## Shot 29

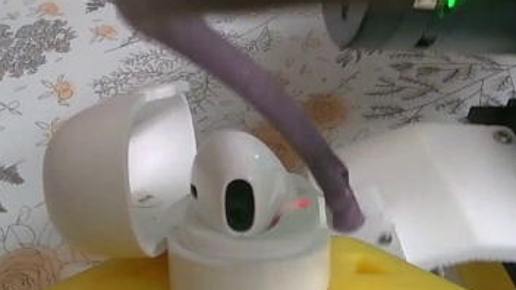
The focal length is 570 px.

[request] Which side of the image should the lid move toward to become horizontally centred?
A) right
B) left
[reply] A
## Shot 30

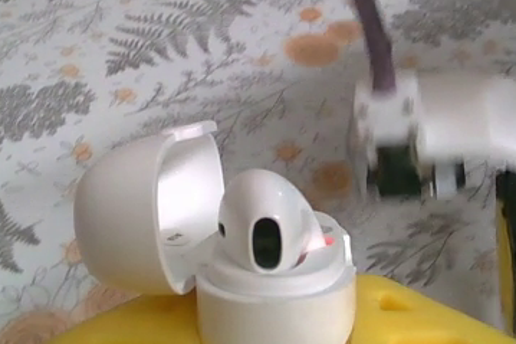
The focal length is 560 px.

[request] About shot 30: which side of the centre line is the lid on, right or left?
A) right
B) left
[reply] B
